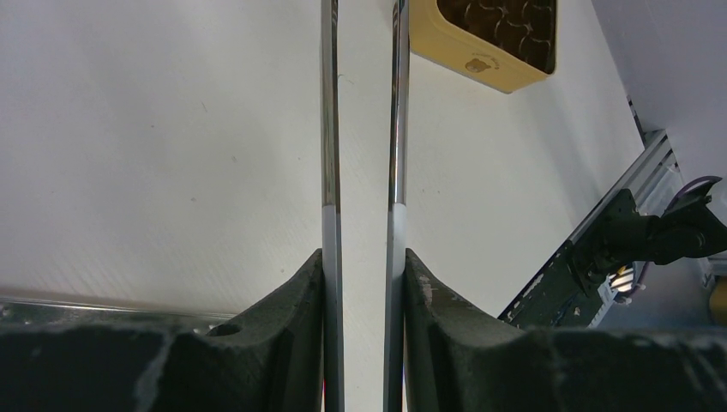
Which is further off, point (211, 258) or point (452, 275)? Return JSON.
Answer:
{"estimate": "point (452, 275)"}
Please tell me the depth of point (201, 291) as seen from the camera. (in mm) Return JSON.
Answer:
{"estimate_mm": 266}
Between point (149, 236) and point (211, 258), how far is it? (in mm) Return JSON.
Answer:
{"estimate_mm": 43}
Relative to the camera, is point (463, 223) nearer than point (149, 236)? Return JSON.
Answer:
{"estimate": false}
